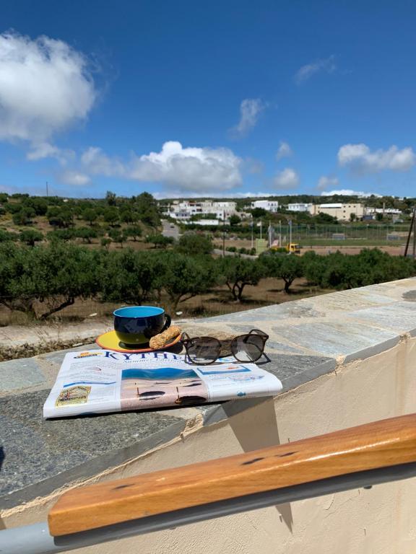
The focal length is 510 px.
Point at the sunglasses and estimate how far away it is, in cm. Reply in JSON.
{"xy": [224, 348], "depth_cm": 89.5}
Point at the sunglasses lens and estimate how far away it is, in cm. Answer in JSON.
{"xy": [204, 350], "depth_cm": 87.0}
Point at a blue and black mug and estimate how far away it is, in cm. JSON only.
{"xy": [139, 324], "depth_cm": 89.3}
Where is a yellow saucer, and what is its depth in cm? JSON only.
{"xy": [116, 346], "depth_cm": 90.0}
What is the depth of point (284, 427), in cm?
83.7
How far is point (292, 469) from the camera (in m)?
0.438
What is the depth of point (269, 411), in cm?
80.0
